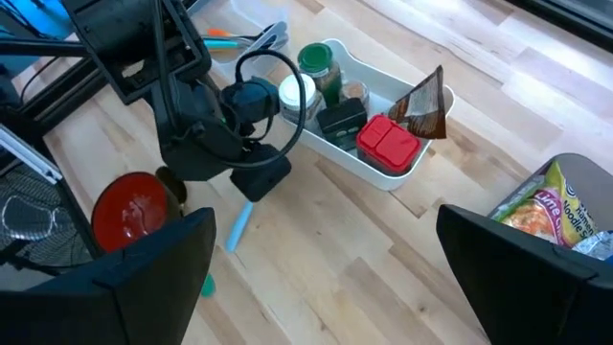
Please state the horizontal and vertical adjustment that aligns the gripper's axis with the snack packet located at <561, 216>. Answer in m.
Right by 0.239 meters, down by 0.091 meters
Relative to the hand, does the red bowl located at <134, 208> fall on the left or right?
Left
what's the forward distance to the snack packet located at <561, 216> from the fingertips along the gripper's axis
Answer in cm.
16.9 centimeters
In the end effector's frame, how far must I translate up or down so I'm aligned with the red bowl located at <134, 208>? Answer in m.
Down by 0.148 meters
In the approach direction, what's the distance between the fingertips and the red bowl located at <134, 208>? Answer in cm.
29.5 centimeters
